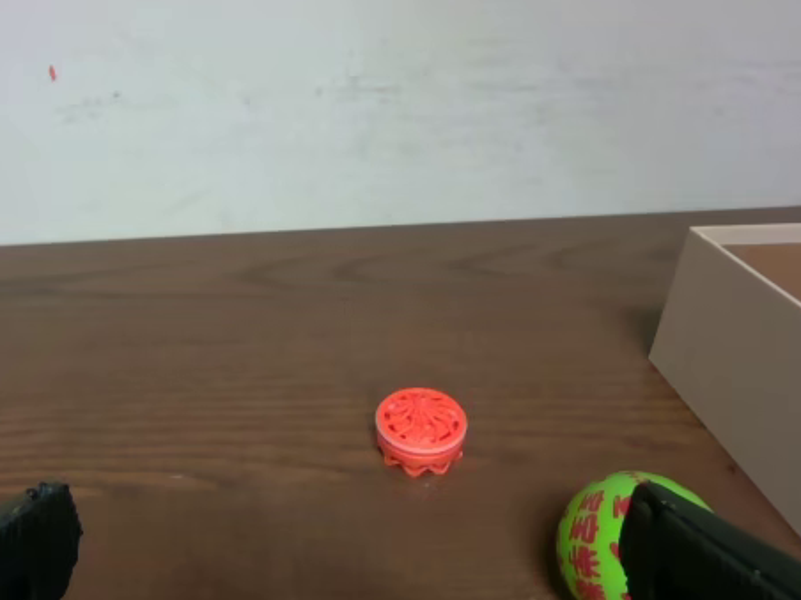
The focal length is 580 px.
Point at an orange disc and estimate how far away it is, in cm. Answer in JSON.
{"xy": [419, 416], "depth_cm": 33.3}
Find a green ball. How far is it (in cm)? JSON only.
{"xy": [589, 531], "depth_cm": 23.1}
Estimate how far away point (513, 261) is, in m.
0.552
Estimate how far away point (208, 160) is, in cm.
57.6
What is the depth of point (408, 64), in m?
0.543
